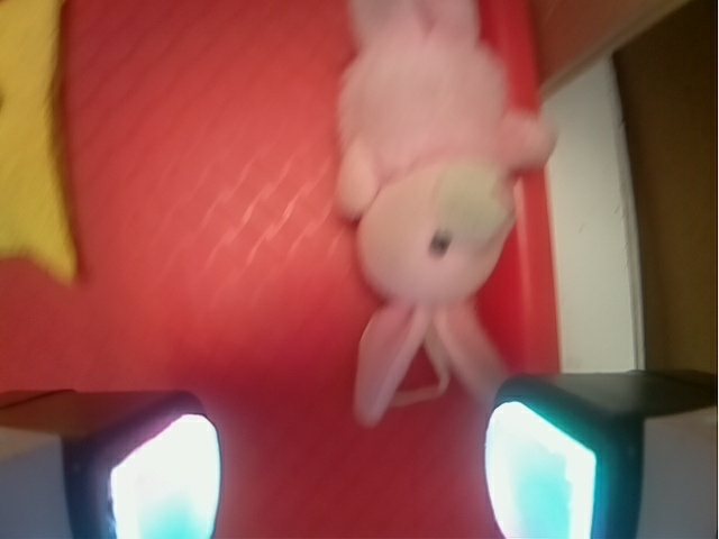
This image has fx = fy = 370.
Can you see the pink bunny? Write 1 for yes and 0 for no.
1

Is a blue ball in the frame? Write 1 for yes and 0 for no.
0

